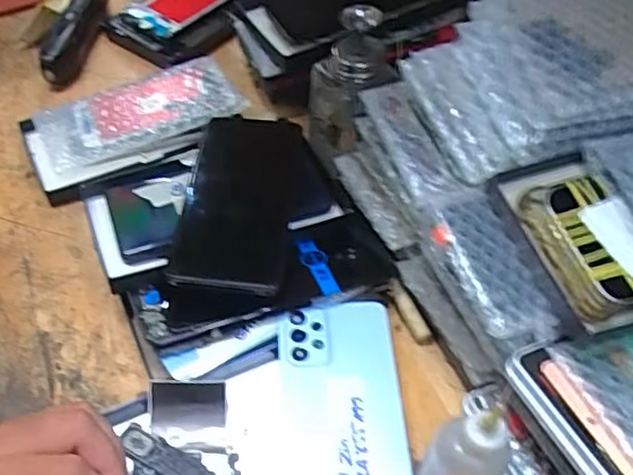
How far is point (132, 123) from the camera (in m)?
0.546
